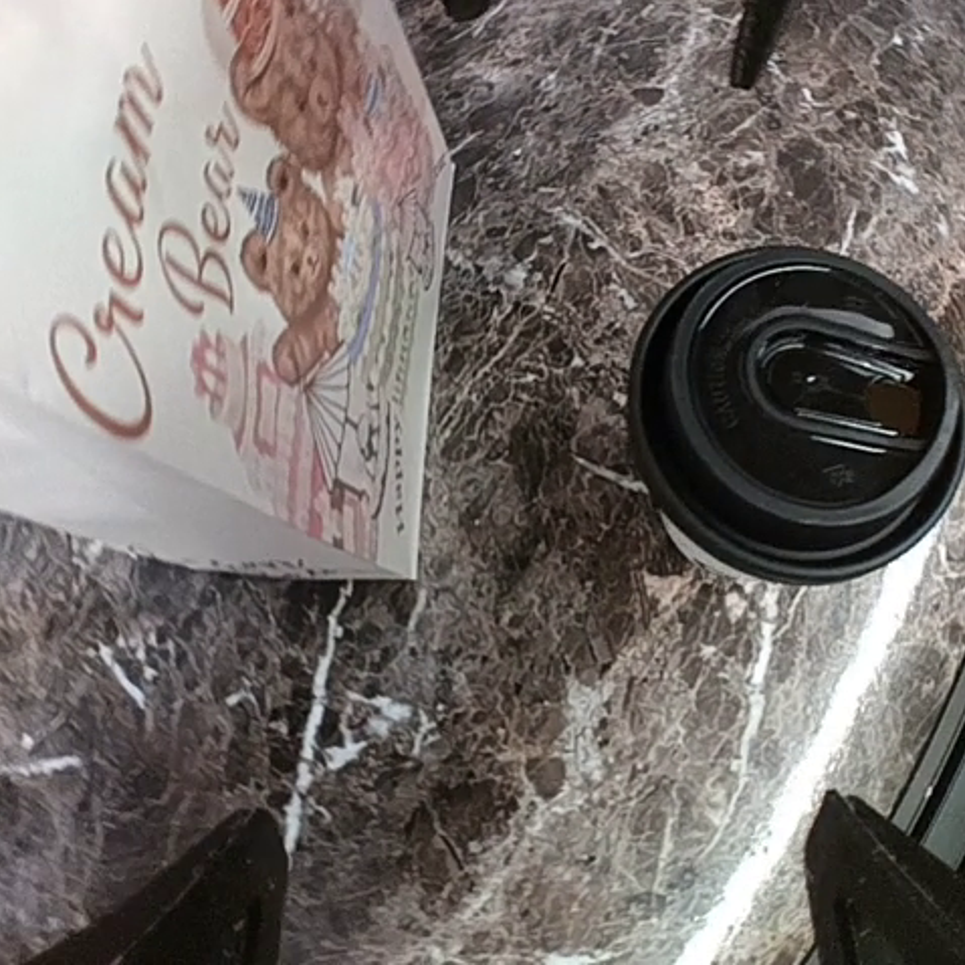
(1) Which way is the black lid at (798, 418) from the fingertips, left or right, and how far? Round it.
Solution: right by 2 inches
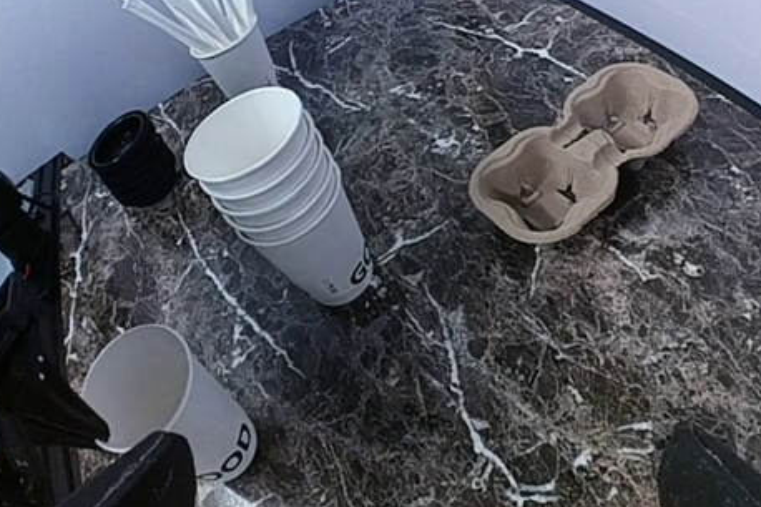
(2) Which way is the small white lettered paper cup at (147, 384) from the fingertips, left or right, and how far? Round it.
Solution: left by 8 inches
